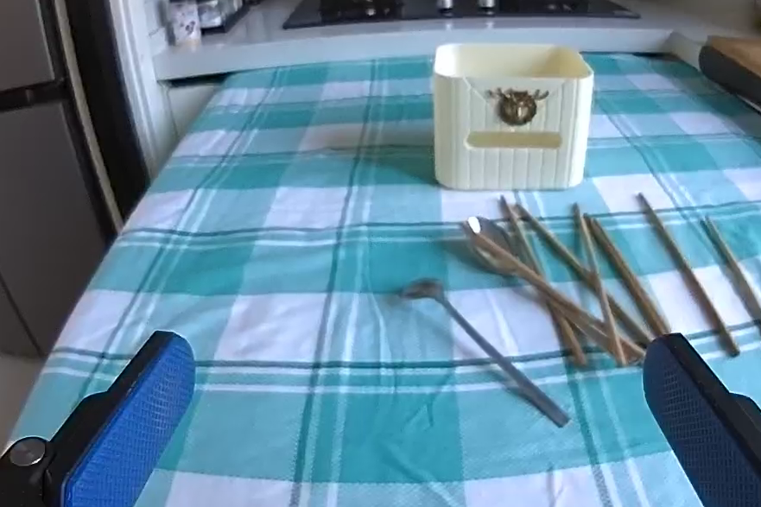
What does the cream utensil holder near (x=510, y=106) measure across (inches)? 6.1 inches
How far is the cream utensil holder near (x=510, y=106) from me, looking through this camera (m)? 0.510 meters
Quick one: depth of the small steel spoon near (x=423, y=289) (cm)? 42.6 centimeters
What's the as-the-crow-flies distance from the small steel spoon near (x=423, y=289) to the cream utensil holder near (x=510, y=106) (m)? 0.200 meters
